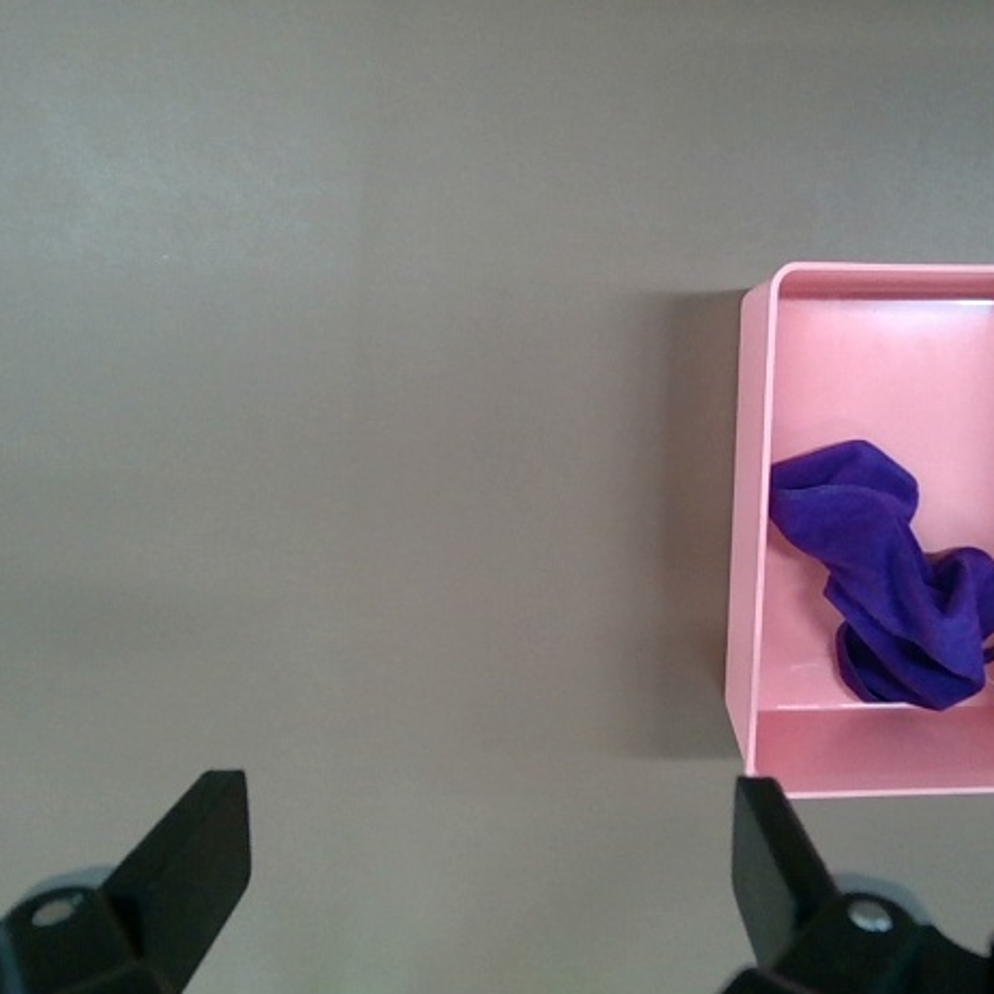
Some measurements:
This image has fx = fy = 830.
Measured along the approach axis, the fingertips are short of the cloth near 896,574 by 0.360 meters.
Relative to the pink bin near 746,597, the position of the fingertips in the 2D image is lower.
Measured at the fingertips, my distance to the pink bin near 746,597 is 0.387 meters.
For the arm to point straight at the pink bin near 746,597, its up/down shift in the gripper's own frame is 0.049 meters down.
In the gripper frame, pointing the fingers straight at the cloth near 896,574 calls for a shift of 0.231 meters to the right and 0.034 meters down.
